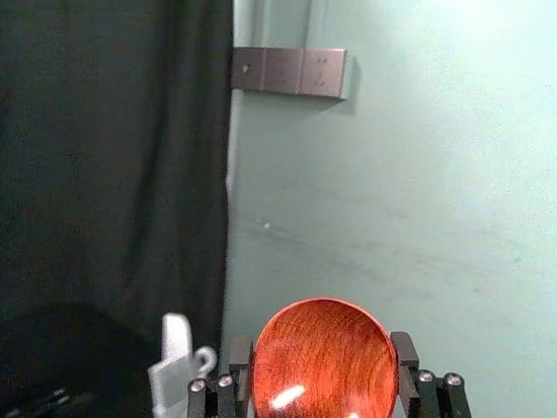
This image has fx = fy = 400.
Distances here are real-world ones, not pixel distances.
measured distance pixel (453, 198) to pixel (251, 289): 51.0 cm
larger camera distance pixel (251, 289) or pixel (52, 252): pixel (251, 289)
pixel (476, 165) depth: 65.1 cm
